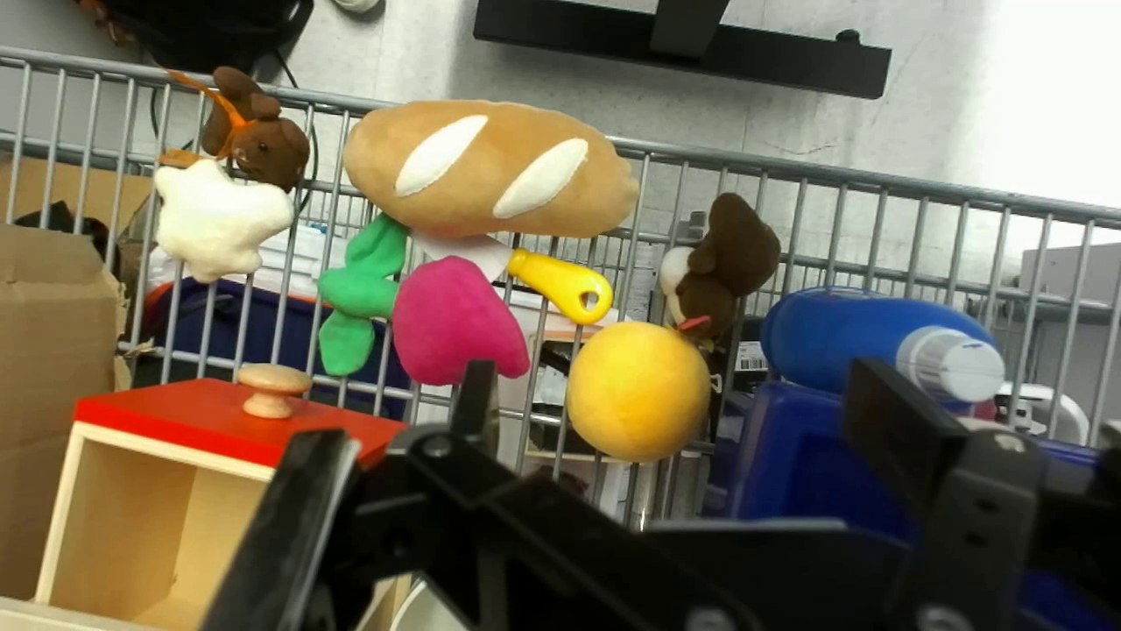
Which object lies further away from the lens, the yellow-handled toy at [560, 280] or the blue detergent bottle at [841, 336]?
yellow-handled toy

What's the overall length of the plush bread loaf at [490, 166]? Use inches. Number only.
5.3

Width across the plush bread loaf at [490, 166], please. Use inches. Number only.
2.3

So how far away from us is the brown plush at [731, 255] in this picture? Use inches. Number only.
11.5

